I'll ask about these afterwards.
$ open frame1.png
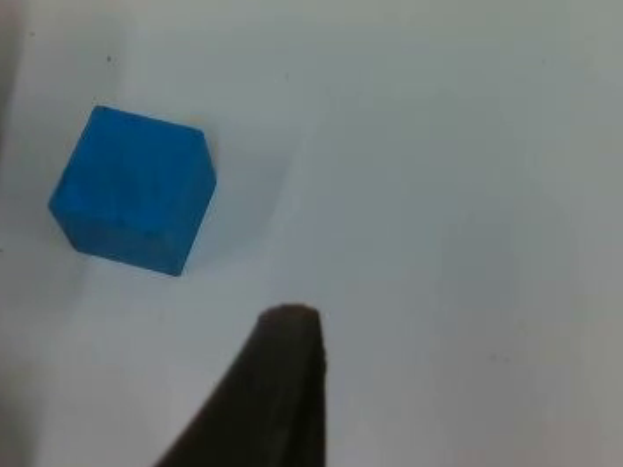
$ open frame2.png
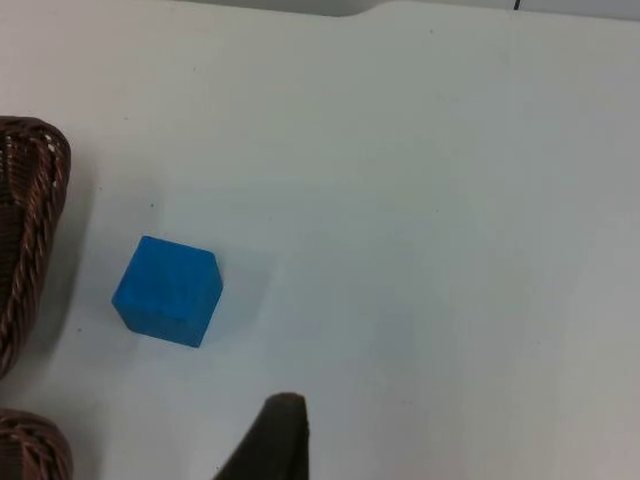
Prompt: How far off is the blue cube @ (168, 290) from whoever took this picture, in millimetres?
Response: The camera is separated from the blue cube @ (168, 290) by 430 millimeters.

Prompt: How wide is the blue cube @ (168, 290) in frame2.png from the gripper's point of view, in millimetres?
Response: For the blue cube @ (168, 290) in frame2.png, the width is 65 millimeters.

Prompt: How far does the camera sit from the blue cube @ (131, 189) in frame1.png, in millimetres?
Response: Seen from the camera, the blue cube @ (131, 189) in frame1.png lies at a depth of 435 millimeters.

